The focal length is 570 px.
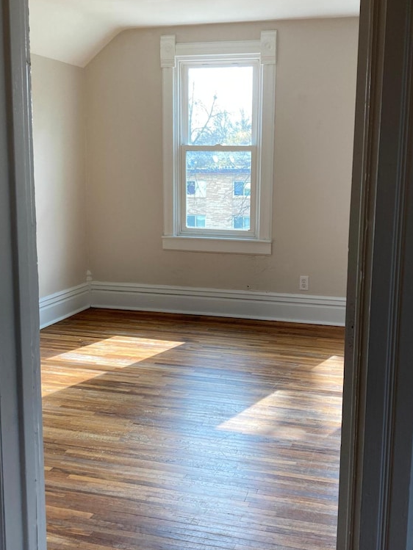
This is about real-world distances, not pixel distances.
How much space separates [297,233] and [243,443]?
2.49 m

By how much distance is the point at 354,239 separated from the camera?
112 cm

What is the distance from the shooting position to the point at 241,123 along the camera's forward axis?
4903 mm

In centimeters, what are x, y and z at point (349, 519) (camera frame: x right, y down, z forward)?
(30, 51, 118)

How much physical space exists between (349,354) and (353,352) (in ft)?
0.07

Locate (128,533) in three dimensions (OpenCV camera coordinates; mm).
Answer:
(-286, 947, 2078)

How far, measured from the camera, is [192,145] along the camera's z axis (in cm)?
501

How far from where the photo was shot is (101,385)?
3517 mm

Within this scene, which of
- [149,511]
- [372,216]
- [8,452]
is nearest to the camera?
[372,216]

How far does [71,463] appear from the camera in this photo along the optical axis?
2587mm

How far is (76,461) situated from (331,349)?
224 centimetres

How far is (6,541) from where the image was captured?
1330 mm

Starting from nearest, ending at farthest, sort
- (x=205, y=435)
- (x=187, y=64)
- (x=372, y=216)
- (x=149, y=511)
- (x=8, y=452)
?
(x=372, y=216) → (x=8, y=452) → (x=149, y=511) → (x=205, y=435) → (x=187, y=64)

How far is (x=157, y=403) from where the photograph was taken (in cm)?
325

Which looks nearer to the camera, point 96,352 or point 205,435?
point 205,435

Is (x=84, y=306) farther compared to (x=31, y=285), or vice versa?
(x=84, y=306)

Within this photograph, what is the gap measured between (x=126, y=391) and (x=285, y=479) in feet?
4.30

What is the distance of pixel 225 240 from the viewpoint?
503 cm

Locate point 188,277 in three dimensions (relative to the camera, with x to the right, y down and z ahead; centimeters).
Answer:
(-17, 2, 524)

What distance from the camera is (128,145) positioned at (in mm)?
5151

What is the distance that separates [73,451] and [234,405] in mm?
956

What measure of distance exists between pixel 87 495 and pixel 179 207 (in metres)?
3.23
